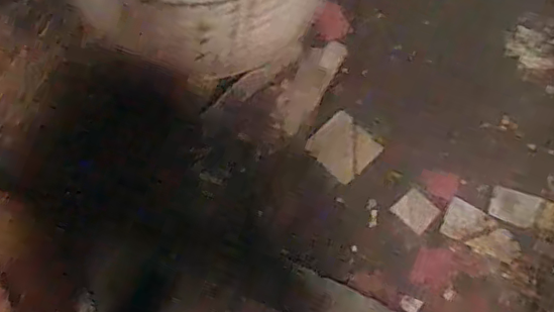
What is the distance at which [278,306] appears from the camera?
1.347 metres

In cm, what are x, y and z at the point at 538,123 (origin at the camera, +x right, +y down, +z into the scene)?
(61.4, -7.9, 144.1)

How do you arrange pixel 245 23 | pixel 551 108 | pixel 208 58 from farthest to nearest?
1. pixel 551 108
2. pixel 208 58
3. pixel 245 23

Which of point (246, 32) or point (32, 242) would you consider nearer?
point (246, 32)

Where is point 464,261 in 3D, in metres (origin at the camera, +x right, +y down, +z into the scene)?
(0.408, 0.231, 1.328)

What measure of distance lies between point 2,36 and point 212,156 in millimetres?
560

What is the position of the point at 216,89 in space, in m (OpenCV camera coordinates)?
(-0.134, -0.143, 1.206)

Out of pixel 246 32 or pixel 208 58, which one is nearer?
pixel 246 32

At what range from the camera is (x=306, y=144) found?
4.445 ft

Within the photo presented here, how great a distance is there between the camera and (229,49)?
0.996 m

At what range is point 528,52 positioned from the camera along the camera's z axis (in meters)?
1.469

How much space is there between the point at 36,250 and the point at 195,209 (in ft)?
1.246

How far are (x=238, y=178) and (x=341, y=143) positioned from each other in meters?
0.255

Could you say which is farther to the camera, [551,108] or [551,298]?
[551,108]

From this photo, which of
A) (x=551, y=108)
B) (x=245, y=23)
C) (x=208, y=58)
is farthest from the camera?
(x=551, y=108)

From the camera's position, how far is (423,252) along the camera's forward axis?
4.338 ft

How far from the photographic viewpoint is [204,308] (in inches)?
53.45

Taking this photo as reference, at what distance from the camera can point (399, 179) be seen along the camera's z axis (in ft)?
4.417

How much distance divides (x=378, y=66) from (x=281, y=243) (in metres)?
0.489

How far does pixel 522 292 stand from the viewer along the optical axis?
131.5cm

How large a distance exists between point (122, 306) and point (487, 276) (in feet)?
2.719

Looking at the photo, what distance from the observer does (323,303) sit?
52.10 inches

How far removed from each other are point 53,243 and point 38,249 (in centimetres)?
3.7
